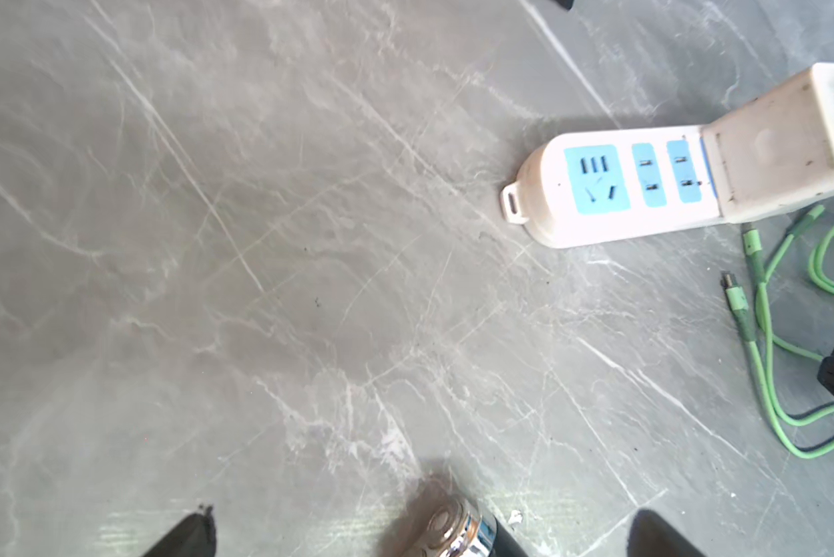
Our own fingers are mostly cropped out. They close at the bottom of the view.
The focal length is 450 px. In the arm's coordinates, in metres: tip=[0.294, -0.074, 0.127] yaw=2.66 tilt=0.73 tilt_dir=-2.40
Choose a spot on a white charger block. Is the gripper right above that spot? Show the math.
White charger block: at (604, 184)
Spot straight below the gripper: (351, 455)
Gap right in the image: about 0.121 m
Gap up in the image: about 0.121 m
Image right, in the arm's axes = (cos(yaw), sin(yaw)) = (cos(2.66), sin(2.66)) = (-0.886, 0.463)
Image up, in the arm's axes = (-sin(yaw), cos(yaw)) = (-0.463, -0.886)
Move = gap right * image right + gap up * image up = 0.121 * (-0.886, 0.463) + 0.121 * (-0.463, -0.886) = (-0.163, -0.051) m
New position = tip + move = (0.294, -0.074) + (-0.163, -0.051) = (0.131, -0.125) m
Length of the move = sqrt((-0.163)^2 + (-0.051)^2) = 0.171 m
Lined up (within 0.02 m)? 0.171 >= 0.02, so no
